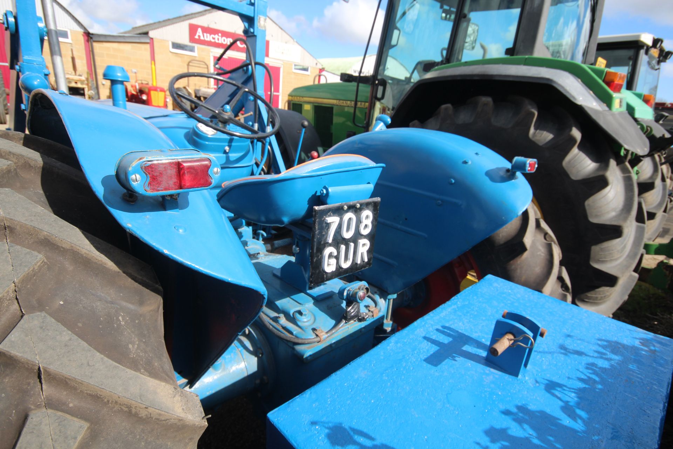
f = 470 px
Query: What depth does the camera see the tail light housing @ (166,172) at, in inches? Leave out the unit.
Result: 33.8
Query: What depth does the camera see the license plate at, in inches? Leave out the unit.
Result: 48.3
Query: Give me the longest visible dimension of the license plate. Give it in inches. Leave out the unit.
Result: 10.7
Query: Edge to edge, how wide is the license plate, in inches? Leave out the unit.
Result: 7.1
